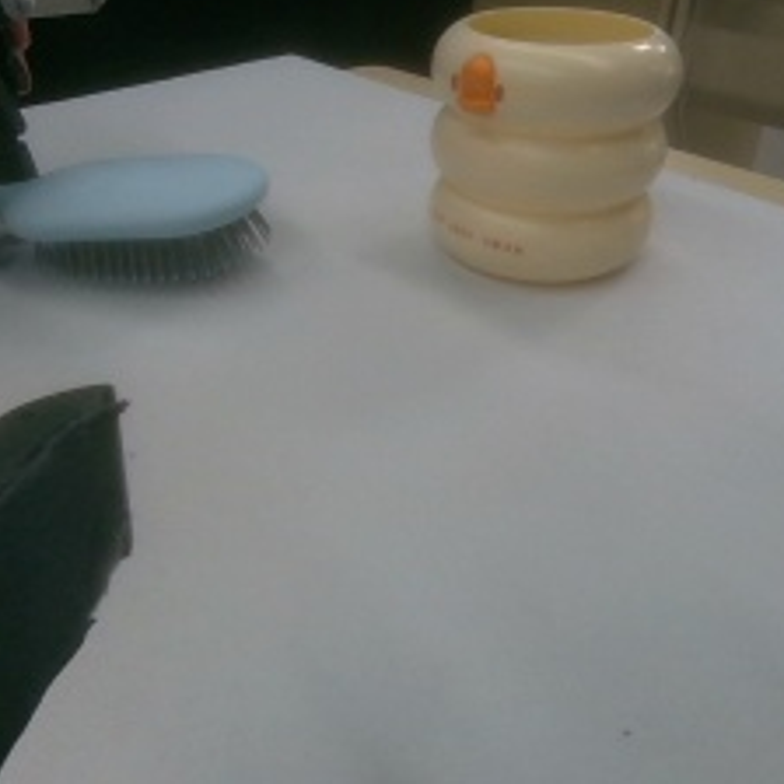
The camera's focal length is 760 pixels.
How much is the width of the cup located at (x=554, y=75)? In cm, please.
9.7 cm wide.
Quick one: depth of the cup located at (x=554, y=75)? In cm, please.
Maybe 28.0 cm.
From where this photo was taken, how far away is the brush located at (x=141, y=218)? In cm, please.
I'd estimate 32.0 cm.
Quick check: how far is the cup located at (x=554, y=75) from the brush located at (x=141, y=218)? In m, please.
About 0.176 m apart.
